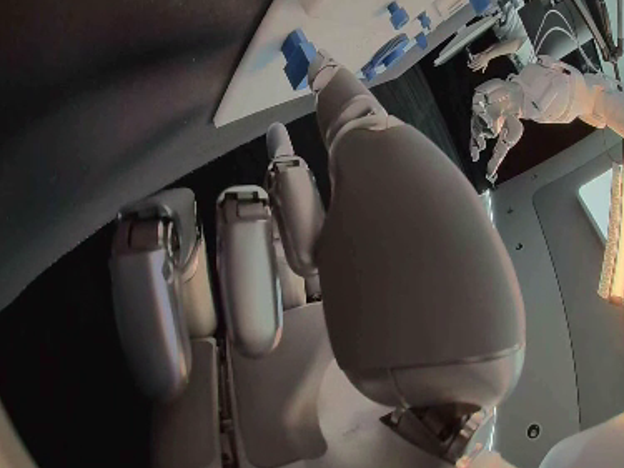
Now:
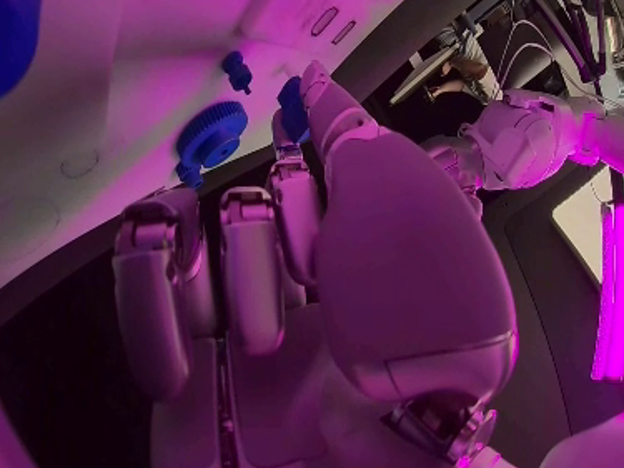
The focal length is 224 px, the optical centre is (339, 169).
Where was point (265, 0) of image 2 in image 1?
[440, 2]
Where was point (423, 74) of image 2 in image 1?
[467, 39]
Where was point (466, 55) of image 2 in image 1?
[507, 26]
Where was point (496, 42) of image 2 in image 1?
[535, 15]
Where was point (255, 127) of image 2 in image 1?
hidden
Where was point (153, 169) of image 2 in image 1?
[353, 68]
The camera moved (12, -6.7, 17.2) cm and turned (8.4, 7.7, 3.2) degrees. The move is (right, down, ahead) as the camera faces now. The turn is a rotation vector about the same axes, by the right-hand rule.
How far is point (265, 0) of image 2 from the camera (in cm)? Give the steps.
Match in image 1: (440, 2)
Lens distortion: too large to triangulate
Depth ~ 9.7 cm
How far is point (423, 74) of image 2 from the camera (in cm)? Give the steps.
Match in image 1: (467, 39)
Lens distortion: too large to triangulate
Depth ~ 142.6 cm
